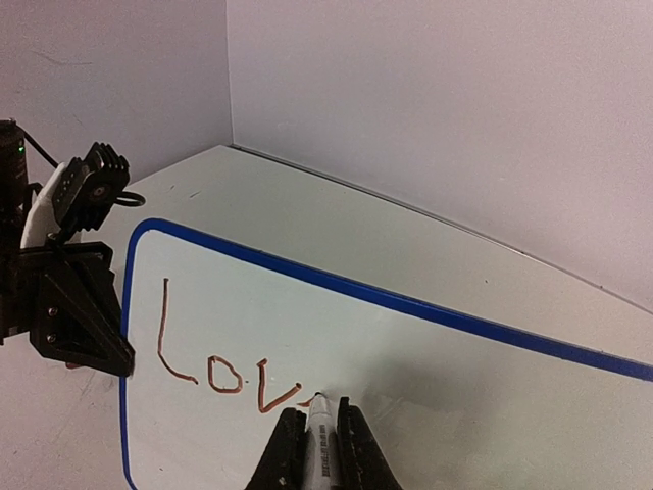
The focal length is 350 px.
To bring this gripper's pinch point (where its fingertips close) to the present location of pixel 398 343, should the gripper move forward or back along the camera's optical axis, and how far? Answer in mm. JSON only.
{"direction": "forward", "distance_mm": 29}

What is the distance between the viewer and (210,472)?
6.27 inches

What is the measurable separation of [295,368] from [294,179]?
54.4 centimetres

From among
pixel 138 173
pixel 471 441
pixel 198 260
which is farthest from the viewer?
pixel 138 173

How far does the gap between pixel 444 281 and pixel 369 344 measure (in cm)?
33.7

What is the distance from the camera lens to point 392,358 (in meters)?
0.124

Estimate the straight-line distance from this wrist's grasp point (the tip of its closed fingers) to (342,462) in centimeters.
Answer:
3.0

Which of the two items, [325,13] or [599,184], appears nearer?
[599,184]

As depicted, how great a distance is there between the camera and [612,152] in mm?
358

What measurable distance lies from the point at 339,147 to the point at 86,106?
1.605ft

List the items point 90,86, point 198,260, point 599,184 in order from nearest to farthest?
point 198,260
point 599,184
point 90,86

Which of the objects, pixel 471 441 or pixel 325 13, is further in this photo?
pixel 325 13

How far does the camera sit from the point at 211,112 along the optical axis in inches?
29.78

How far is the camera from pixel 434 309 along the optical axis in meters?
0.119

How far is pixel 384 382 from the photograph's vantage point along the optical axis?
0.125m

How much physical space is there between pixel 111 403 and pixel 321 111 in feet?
1.930

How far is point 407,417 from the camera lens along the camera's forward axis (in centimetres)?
12.2

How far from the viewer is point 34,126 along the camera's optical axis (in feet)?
1.423

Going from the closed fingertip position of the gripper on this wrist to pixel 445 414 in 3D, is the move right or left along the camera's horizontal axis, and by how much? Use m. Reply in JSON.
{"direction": "right", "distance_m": 0.046}

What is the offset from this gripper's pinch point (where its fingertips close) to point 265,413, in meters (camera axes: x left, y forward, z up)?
(0.026, 0.050, -0.024)

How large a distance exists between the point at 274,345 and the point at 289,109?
2.092ft

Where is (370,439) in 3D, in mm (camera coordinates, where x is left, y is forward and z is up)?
(-12, 73, -45)

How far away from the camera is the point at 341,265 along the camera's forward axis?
45.3cm

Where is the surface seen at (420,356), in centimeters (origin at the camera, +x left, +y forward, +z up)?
(-3.7, 12.0, -4.0)

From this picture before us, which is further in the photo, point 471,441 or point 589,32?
point 589,32

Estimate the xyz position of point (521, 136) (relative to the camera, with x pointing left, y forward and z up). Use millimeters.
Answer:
(-299, 442, 162)

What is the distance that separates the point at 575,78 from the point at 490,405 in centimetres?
46.8
